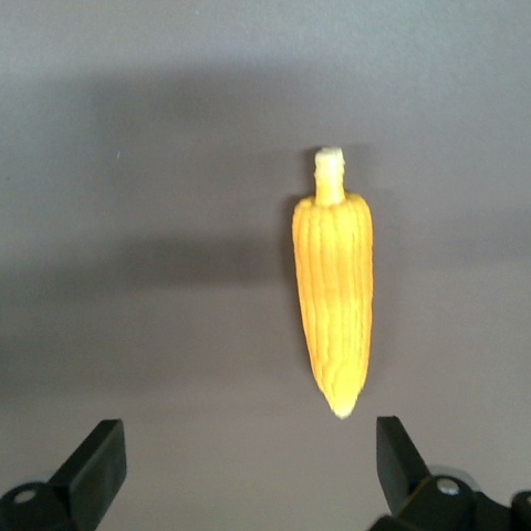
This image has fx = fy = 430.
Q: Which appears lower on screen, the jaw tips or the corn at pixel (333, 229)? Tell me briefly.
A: In the picture, the jaw tips appear lower than the corn at pixel (333, 229).
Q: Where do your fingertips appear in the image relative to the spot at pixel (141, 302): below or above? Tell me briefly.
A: The fingertips appear below the spot at pixel (141, 302) in the image.
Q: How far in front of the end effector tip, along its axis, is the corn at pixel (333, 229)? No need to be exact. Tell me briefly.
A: 11 centimetres in the pointing direction.
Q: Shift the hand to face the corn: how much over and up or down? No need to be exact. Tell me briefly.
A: Shift it 4 centimetres to the right and 7 centimetres up.
